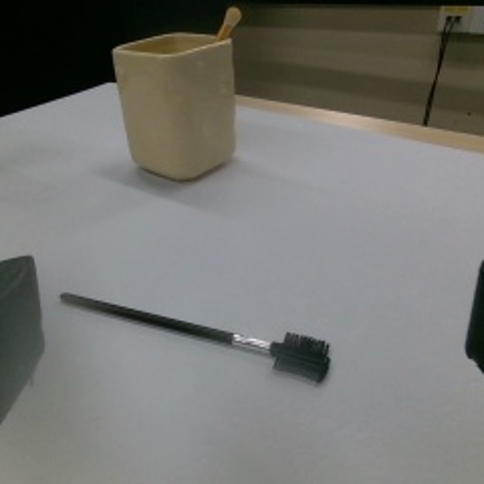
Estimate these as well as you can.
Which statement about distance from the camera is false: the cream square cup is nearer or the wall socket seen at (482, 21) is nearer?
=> the wall socket is nearer
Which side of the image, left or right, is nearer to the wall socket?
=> right
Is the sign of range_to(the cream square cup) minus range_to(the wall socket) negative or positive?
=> negative
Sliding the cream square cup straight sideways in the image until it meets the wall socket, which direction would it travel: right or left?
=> right
